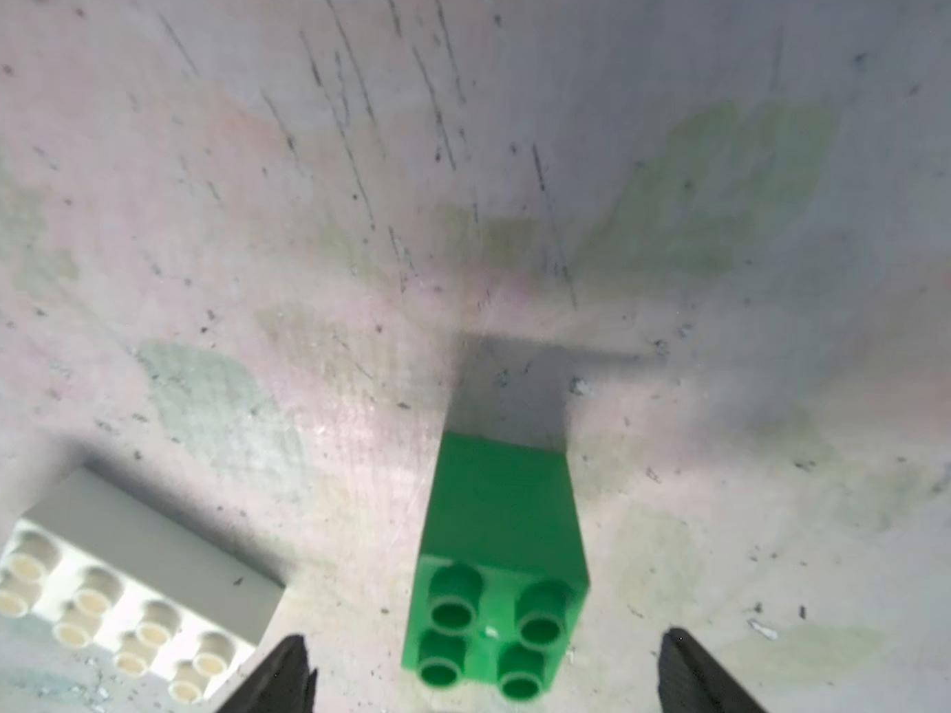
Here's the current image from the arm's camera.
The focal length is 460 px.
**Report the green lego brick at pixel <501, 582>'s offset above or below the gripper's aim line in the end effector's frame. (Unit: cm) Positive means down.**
-2.1

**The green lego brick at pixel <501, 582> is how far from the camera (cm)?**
8.4

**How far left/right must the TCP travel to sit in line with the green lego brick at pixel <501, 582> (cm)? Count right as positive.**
+0.4

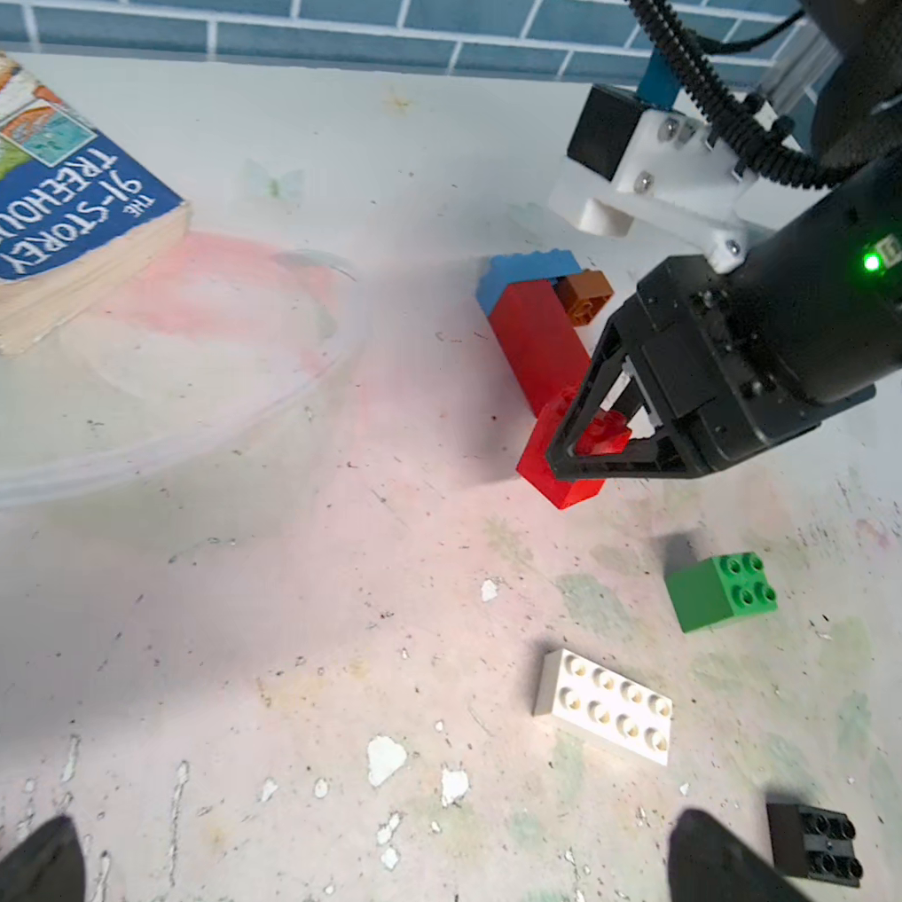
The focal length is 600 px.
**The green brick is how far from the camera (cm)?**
32.0

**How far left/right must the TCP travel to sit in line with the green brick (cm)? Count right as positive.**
+18.3

